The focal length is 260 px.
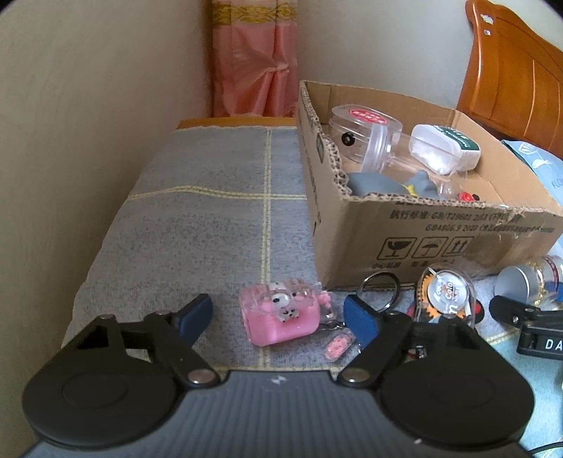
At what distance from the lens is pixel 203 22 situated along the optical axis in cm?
47.1

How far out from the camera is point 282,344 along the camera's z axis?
0.465 feet

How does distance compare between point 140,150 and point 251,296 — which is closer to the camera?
point 251,296

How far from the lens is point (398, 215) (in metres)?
0.116

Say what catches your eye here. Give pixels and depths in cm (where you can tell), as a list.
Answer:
- grey toy (387,183): 15.9 cm
- box (422,226): 12.3 cm
- grey checked cloth (197,218): 20.4 cm
- clear badge (447,292)
- white bottle (447,148): 23.3 cm

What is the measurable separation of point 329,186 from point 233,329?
0.097 meters

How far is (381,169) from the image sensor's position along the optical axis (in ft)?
0.612

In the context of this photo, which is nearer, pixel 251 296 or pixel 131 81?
pixel 251 296

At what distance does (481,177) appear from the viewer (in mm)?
262

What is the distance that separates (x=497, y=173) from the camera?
234 millimetres

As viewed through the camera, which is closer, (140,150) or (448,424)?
(448,424)

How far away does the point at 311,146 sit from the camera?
19.0 cm

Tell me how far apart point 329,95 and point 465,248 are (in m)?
0.248

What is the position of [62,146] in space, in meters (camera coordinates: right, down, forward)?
(-0.209, -0.087, 0.177)

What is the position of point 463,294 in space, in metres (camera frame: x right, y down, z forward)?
(0.106, 0.033, 0.120)

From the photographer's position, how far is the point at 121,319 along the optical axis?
139 mm

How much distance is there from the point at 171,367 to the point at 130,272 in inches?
5.09

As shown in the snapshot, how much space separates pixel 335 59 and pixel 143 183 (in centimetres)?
88.6
